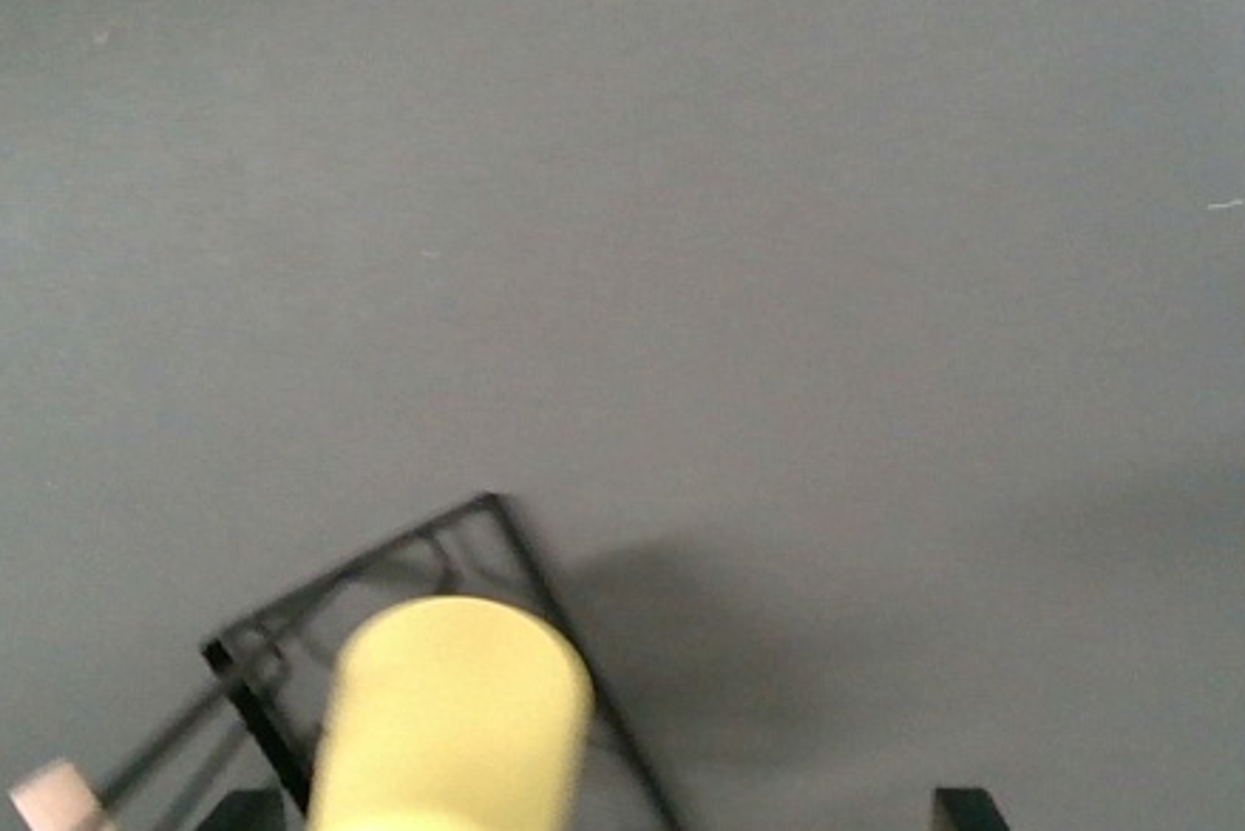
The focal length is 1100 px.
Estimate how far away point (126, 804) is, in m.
0.448
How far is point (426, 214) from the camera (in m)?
0.384
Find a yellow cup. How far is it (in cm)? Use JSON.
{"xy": [460, 699], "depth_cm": 31.0}
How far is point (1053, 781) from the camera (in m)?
0.411
